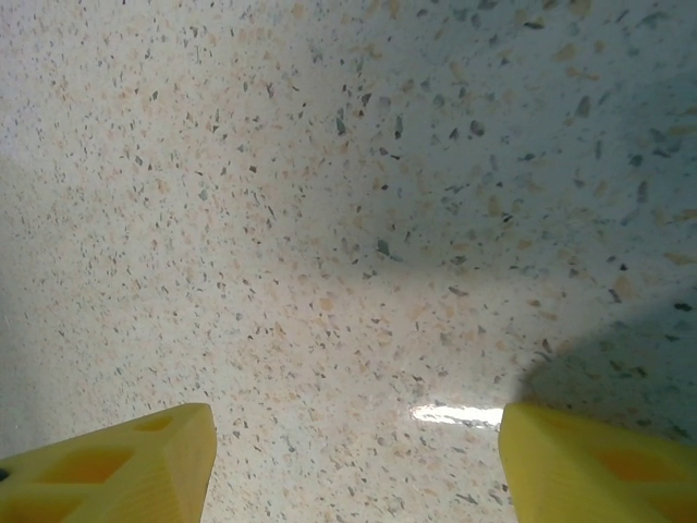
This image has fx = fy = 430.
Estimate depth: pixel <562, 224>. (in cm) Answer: Close to 7.9 centimeters.
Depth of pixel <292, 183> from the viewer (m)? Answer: Roughly 0.117 meters from the viewpoint.
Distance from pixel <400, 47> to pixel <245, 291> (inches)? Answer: Just about 3.5 inches.
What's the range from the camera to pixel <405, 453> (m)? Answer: 0.117 meters.
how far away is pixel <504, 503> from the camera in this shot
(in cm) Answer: The depth is 10.2 centimeters.
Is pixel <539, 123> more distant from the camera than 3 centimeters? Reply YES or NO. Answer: YES
